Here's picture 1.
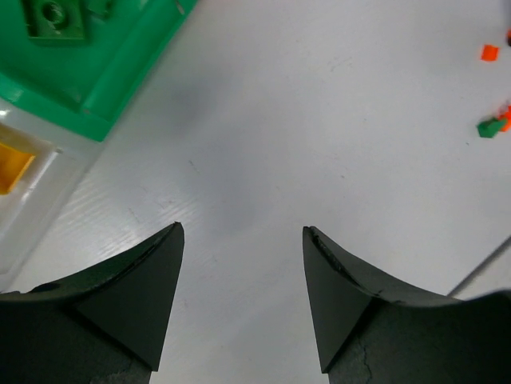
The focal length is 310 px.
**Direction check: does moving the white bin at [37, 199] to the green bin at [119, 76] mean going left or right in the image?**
right

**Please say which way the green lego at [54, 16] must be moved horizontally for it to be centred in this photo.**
right

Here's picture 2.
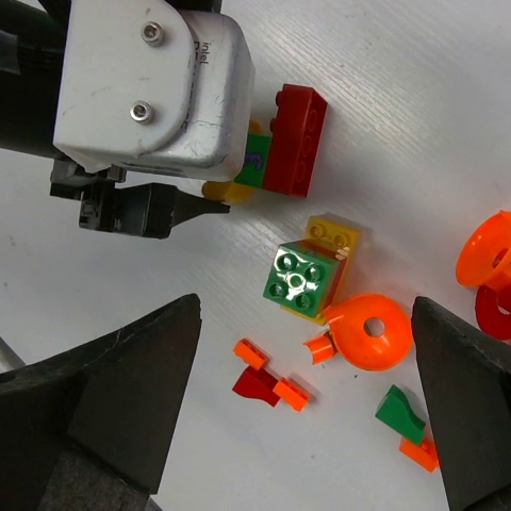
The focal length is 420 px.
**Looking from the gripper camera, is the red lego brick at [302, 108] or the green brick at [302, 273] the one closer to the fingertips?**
the green brick

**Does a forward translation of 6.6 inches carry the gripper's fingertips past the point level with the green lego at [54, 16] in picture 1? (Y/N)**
Y

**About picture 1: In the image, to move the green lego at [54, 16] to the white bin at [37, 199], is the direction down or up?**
down

